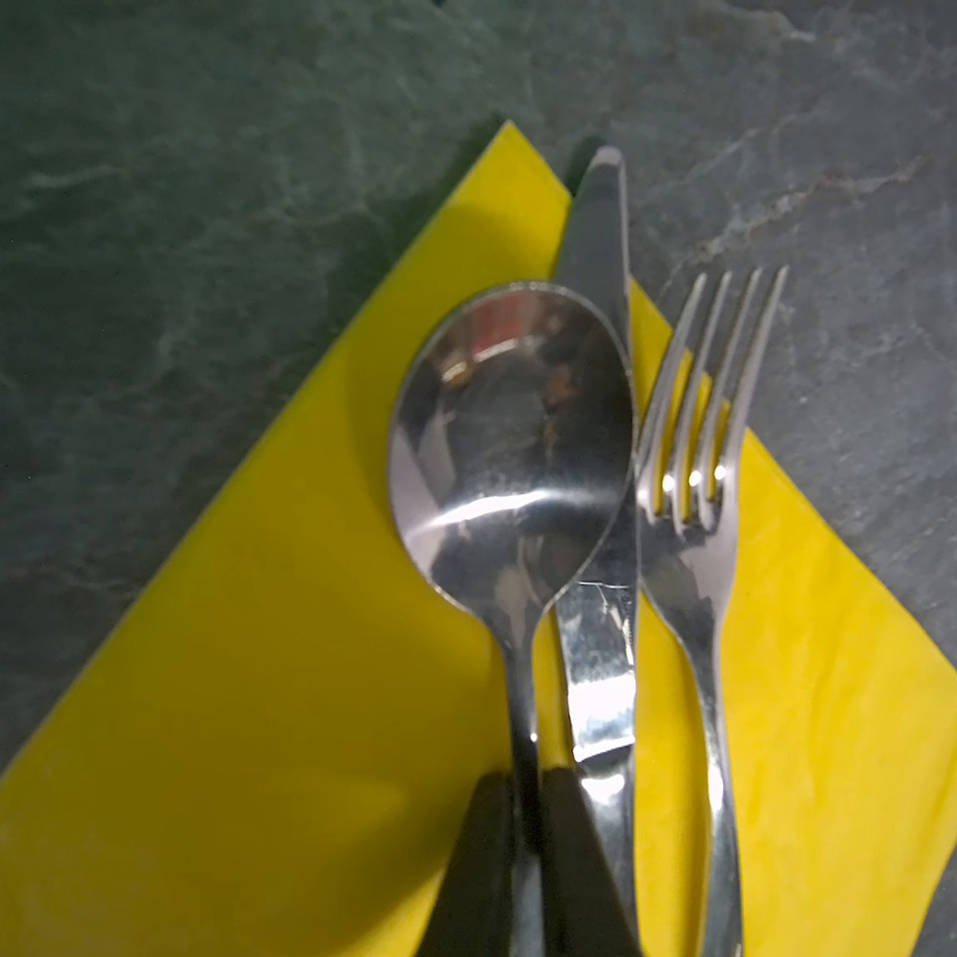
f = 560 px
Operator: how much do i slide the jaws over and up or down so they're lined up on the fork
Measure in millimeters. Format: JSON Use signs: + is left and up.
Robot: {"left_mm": -34, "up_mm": 38}
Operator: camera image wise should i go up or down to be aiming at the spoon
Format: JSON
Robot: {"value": "up"}
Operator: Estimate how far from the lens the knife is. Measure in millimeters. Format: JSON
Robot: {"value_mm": 84}
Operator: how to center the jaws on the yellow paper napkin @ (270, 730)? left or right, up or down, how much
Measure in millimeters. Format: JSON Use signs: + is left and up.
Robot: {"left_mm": 35, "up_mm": 22}
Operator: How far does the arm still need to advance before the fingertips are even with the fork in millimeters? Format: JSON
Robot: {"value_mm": 26}
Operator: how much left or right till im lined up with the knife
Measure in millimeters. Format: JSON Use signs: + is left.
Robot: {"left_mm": -14}
